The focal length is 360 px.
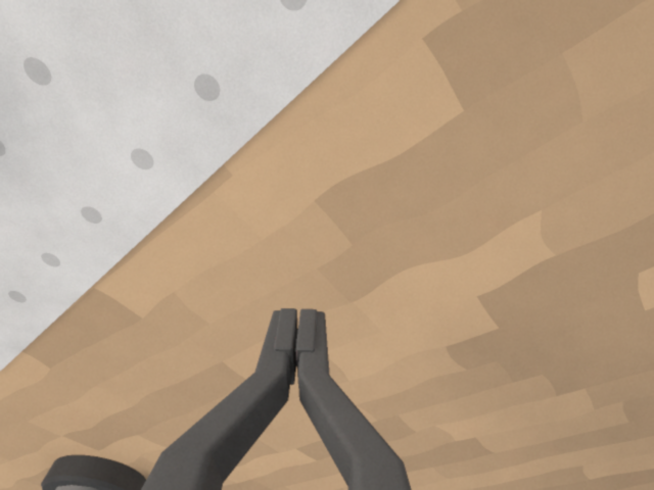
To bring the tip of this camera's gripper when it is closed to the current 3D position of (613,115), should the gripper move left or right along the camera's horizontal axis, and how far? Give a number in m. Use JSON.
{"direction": "right", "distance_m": 0.115}

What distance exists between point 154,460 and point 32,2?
360 mm

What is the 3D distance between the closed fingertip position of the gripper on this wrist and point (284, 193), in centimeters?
6.2

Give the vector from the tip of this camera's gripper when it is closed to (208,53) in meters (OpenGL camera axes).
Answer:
(-0.032, 0.095, 0.000)

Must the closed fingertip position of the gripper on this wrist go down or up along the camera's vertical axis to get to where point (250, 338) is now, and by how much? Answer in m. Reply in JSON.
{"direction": "down", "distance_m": 0.028}

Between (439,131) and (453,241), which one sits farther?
(453,241)

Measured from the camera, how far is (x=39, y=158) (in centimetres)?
15.2

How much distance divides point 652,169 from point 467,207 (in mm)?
71

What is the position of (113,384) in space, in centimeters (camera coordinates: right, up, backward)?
(-15.3, -10.0, -25.7)

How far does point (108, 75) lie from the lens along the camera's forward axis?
13.0 cm

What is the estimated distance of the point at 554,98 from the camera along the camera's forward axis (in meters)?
0.128

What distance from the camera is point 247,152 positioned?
0.480 ft

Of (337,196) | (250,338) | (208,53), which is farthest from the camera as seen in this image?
(250,338)

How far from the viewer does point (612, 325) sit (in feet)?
0.644

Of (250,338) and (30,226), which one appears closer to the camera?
(30,226)

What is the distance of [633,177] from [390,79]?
10.8 cm

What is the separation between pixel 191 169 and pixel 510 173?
133 mm

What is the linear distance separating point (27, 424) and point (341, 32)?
386mm

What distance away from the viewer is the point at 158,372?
0.803ft

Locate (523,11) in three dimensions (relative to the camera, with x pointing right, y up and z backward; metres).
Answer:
(0.062, 0.074, -0.113)

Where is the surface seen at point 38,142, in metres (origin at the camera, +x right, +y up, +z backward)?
(-0.119, 0.042, -0.147)

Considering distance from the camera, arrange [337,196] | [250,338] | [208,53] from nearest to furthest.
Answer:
[208,53]
[337,196]
[250,338]

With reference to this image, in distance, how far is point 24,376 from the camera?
0.256 meters

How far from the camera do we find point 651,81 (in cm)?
12.4

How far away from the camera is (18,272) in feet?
0.632

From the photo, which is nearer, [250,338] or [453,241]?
[453,241]

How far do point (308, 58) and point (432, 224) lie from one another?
3.42 inches
